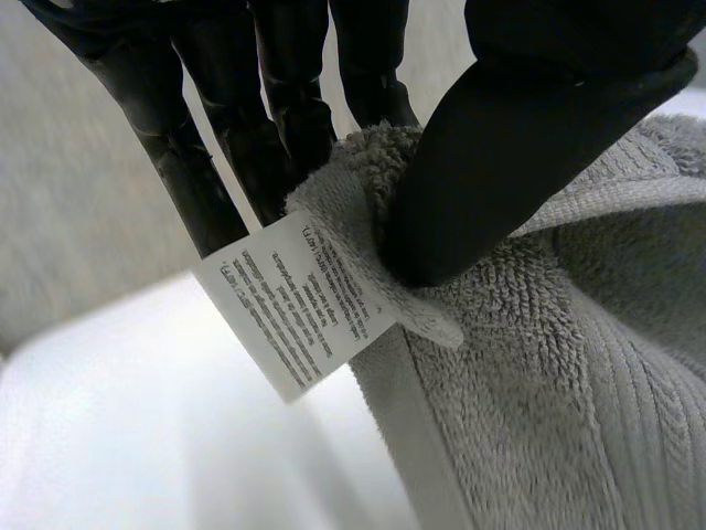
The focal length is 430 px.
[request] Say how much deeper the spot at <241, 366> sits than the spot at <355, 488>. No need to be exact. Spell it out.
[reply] Fourteen centimetres
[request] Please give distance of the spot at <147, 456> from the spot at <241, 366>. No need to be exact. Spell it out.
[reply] Twelve centimetres
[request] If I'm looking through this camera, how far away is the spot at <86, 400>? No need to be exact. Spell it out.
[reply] Forty-six centimetres
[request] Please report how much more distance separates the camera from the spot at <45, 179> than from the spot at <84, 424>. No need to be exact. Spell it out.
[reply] Ten centimetres
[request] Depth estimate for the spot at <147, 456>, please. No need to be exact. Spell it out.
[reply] Thirty-eight centimetres
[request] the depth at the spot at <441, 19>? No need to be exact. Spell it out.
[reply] Sixty-five centimetres
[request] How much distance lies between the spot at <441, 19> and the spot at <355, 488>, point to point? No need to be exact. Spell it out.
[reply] Sixty-five centimetres
